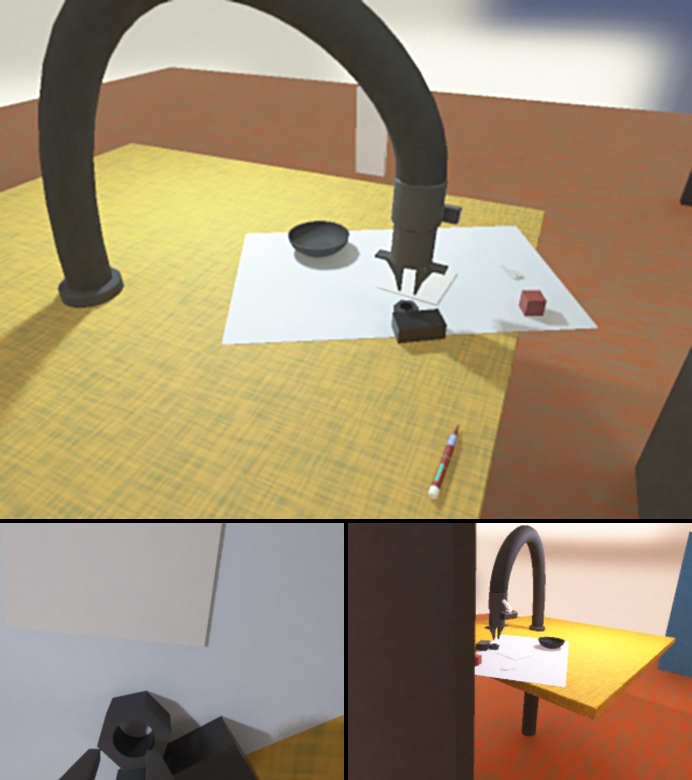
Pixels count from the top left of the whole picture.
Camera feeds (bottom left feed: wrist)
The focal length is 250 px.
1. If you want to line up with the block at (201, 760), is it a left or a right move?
Right
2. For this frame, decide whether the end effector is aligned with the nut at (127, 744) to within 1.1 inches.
Yes
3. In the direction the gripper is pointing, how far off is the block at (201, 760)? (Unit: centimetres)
1.1 centimetres
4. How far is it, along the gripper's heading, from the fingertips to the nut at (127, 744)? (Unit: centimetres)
2.9 centimetres
